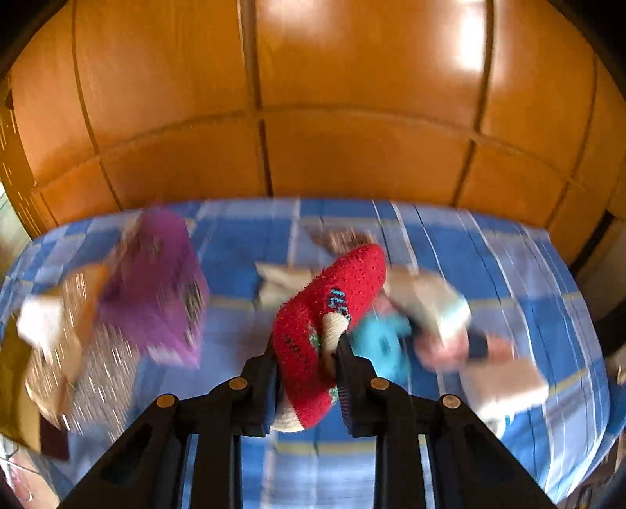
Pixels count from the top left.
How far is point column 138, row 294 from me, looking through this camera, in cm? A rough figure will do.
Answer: approximately 14 cm
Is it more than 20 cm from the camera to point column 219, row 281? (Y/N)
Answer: Y
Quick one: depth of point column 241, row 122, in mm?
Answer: approximately 324 mm
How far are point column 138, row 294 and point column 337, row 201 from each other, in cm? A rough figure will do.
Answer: approximately 34 cm
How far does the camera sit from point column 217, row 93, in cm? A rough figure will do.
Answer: approximately 28 cm
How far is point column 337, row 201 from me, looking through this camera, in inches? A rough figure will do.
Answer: approximately 16 in
